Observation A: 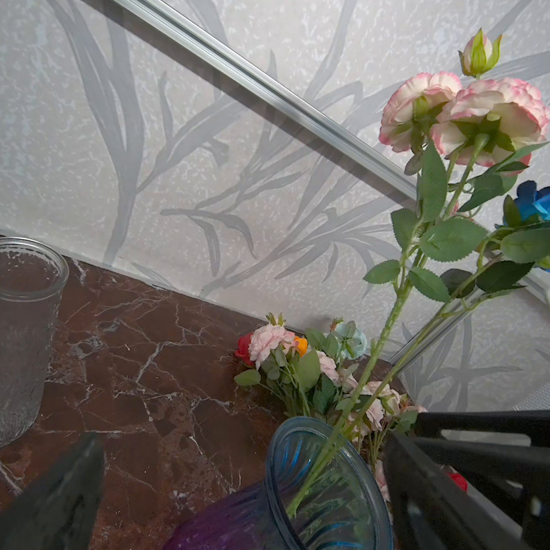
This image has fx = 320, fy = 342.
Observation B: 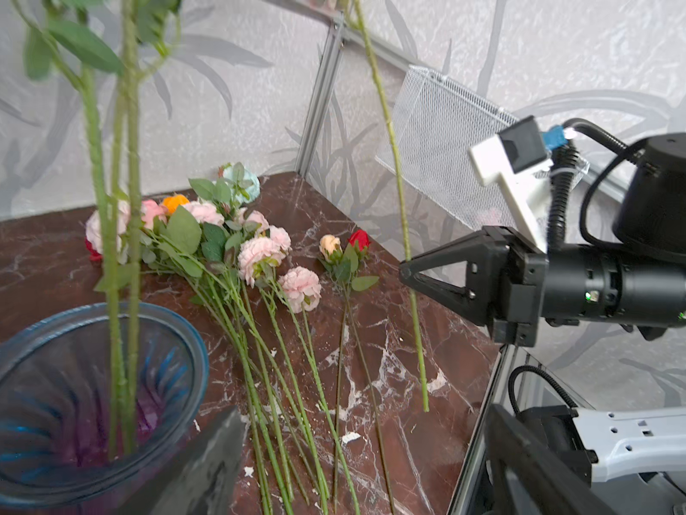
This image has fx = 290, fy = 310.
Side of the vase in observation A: left.
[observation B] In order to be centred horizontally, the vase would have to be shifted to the right.
